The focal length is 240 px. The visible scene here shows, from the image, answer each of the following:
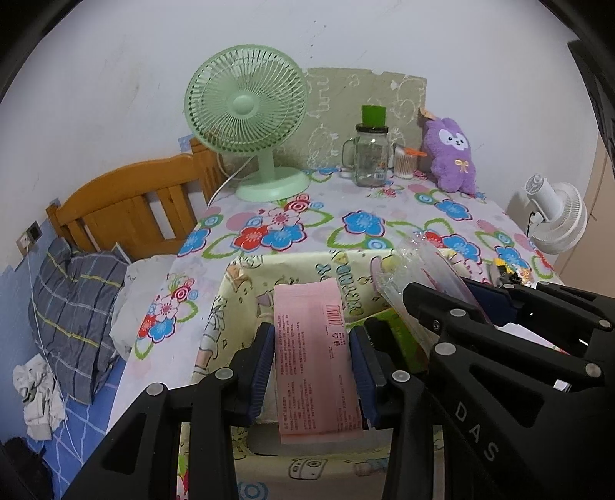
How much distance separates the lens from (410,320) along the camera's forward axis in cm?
13.5

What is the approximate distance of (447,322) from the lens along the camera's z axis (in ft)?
0.256

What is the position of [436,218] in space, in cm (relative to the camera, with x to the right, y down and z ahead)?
(24.3, -9.7, 40.1)

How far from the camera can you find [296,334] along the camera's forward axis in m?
0.119

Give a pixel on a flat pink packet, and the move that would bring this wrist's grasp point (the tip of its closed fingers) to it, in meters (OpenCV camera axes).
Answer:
(315, 346), offset (0.003, 0.004, -0.016)

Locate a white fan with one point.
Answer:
(557,219)

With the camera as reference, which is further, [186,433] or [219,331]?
[219,331]

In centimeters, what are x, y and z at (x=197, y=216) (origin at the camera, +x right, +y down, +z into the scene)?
(-35.9, -16.8, 68.4)

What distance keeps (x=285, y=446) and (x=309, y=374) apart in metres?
0.107

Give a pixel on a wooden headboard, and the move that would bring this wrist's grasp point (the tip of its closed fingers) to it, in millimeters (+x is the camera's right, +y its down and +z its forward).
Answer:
[126, 208], offset (-624, -241, 477)

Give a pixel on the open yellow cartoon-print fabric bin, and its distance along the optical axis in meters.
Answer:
[245, 276], 0.188 meters

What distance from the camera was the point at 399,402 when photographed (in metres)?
0.065

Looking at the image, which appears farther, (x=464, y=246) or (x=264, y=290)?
(x=464, y=246)

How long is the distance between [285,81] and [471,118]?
56.5 centimetres

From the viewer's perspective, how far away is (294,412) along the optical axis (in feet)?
0.313

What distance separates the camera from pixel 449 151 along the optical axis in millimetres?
452

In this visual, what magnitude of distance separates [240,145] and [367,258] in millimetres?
329

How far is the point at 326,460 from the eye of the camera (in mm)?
86

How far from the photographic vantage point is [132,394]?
182 mm

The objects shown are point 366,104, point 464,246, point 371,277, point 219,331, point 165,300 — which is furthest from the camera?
point 366,104

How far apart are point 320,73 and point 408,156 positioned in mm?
301
